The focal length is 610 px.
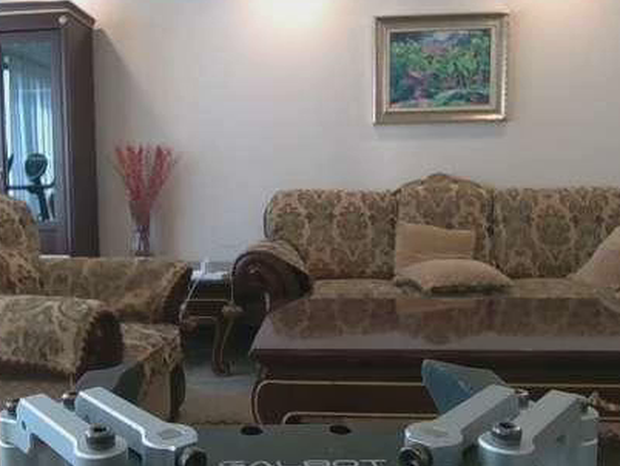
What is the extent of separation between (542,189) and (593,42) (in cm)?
97.8

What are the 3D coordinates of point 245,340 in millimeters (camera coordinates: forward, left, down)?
(3424, 366, 607)

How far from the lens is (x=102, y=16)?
3867 millimetres

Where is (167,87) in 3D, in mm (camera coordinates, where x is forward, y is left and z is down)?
(3883, 929, -946)

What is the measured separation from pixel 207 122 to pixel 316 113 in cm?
70.5

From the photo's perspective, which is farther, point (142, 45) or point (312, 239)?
point (142, 45)

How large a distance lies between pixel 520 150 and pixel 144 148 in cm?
236.2

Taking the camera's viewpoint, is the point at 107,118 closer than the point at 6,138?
No

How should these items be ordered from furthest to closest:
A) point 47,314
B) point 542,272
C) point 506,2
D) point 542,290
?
point 506,2 > point 542,272 > point 542,290 > point 47,314

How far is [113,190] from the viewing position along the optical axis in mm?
3935

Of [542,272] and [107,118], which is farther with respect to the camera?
[107,118]

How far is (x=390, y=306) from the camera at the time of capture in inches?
93.67

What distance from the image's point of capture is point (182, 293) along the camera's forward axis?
2.528 meters

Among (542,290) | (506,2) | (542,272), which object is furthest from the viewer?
(506,2)

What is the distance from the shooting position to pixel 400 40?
150.87 inches

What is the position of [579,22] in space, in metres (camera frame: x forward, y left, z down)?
(3.814, -1.609, -1.268)

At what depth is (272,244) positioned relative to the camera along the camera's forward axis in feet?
10.908

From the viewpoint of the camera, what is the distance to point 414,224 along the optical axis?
357.5 centimetres

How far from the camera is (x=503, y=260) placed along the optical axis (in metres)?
3.561

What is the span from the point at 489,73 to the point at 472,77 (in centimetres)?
10.3

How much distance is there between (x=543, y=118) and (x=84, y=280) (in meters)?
2.880

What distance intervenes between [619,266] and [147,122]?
2831 mm

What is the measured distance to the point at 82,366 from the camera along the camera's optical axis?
1.508 meters
